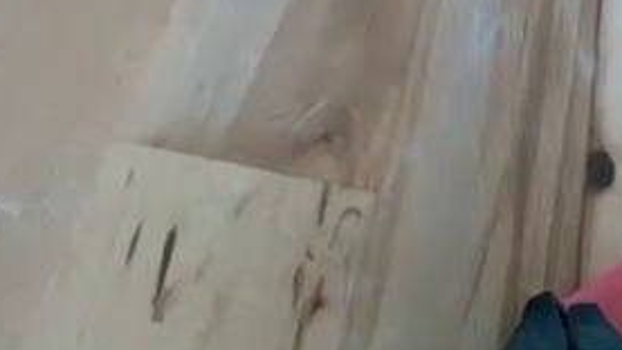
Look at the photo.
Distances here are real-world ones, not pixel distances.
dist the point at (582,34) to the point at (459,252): 5.3 cm
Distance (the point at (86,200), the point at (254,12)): 4.5 cm
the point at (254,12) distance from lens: 13.9 cm
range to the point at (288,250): 11.7 cm
